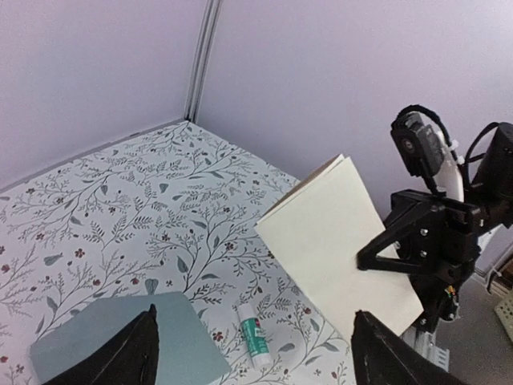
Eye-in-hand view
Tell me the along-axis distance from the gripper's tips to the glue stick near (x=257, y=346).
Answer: Approx. 0.123 metres.
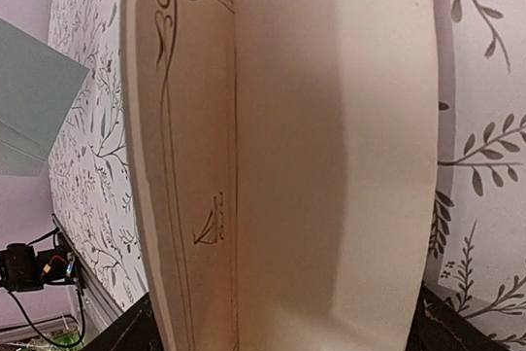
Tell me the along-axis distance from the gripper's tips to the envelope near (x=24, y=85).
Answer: Approx. 0.186 metres.
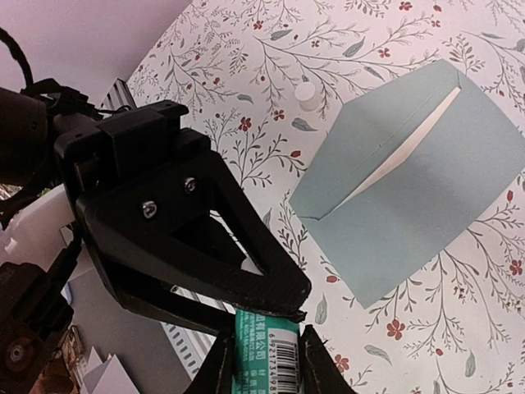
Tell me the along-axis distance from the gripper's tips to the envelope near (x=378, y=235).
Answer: Approx. 0.135 metres.
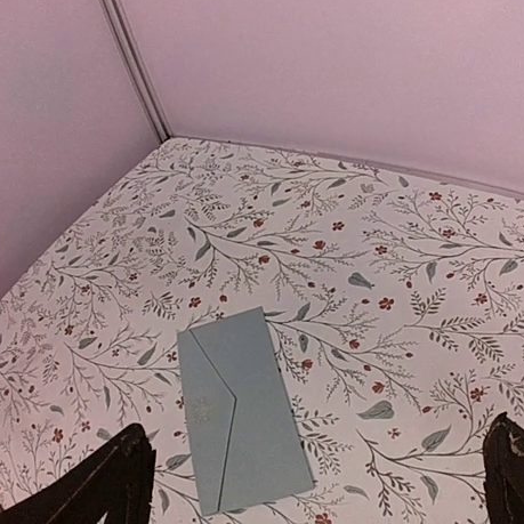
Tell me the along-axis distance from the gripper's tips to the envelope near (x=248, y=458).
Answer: Approx. 0.150 metres.
